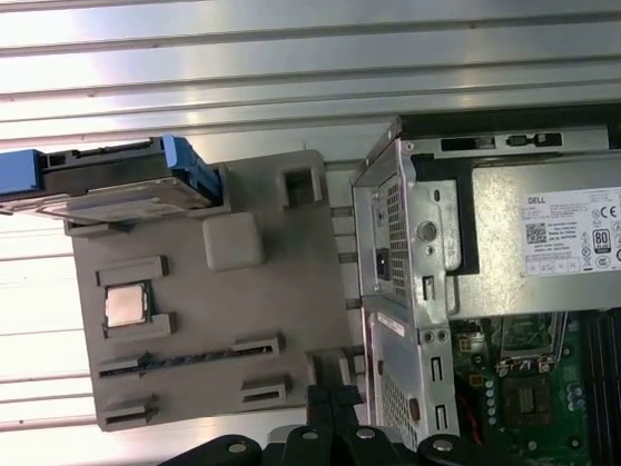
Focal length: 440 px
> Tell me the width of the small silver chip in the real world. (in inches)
1.3 in
